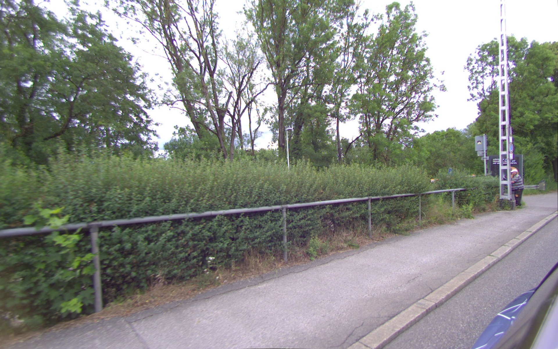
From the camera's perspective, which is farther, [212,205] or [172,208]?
[212,205]

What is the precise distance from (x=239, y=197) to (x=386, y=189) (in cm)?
384

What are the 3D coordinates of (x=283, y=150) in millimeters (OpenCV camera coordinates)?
(793, -1877, 26829)

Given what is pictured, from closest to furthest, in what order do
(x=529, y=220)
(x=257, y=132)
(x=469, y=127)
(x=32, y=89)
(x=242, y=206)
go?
1. (x=242, y=206)
2. (x=529, y=220)
3. (x=32, y=89)
4. (x=257, y=132)
5. (x=469, y=127)

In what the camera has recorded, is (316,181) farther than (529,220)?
No

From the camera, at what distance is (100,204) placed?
9.84ft

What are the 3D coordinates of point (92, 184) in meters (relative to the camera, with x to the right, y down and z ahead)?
(-1.92, 0.14, 3.03)

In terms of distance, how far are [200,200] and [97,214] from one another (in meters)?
1.12

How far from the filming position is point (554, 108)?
25.3m

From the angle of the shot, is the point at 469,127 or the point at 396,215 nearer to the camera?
the point at 396,215

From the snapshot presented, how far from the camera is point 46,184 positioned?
9.23 feet

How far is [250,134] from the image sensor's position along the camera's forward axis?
34052 millimetres

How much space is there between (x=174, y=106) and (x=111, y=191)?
16.9 metres

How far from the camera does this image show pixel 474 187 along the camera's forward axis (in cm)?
1092

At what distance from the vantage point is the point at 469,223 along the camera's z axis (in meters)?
8.25

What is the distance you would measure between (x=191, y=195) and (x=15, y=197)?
1.74 m

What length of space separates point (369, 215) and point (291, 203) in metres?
2.41

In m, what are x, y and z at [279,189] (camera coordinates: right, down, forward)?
(0.07, 0.29, 4.64)

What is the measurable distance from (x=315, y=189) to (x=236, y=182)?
1671mm

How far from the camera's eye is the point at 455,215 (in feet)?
29.9

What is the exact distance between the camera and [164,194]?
362cm

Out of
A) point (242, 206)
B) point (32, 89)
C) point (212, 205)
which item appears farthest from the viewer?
point (32, 89)

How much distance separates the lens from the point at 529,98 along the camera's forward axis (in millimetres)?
24809
